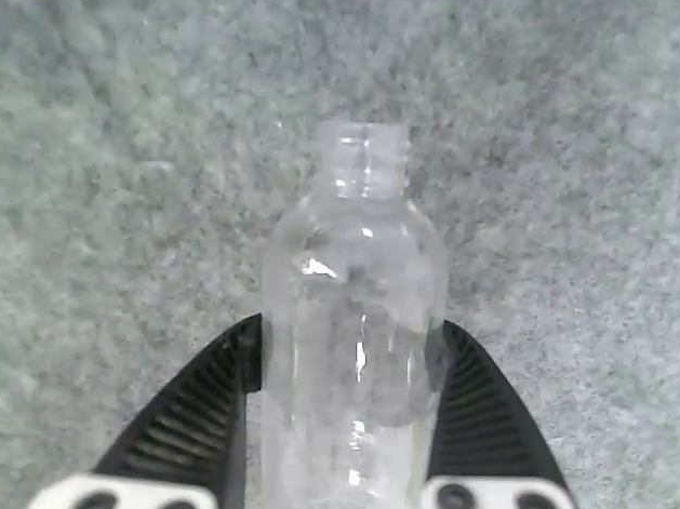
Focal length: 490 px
Question: Compute the depth of point (66, 353) in camera coordinates.
Answer: Roughly 132 millimeters.

Question: distance camera point (61, 104)
Answer: The camera is 113 millimeters from point (61, 104).

Question: Depth order question: does point (14, 37) come after point (44, 416) going away from the camera? Reply YES or NO.
Answer: NO

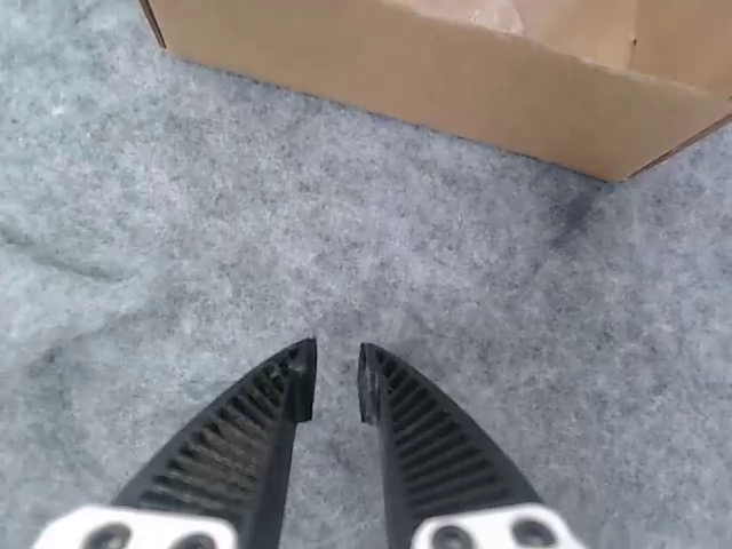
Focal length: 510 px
Question: Compute the depth of the cardboard box at (458, 80) in camera coordinates.
Answer: Roughly 134 millimeters.

Question: distance camera point (32, 177)
Answer: The camera is 141 millimeters from point (32, 177).

Question: Depth order question: does point (86, 254) come after point (448, 488) going away from the camera? Reply YES or NO.
Answer: YES

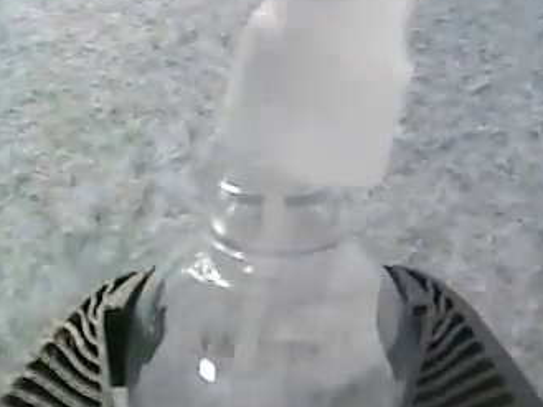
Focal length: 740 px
Question: Compute the depth of point (497, 126) in camera coordinates.
Answer: Roughly 279 millimeters.

Question: distance camera point (461, 355)
Answer: The camera is 102 millimeters from point (461, 355).

Question: Depth order question: does point (448, 50) come after point (421, 228) going away from the camera? Reply YES or NO.
Answer: YES

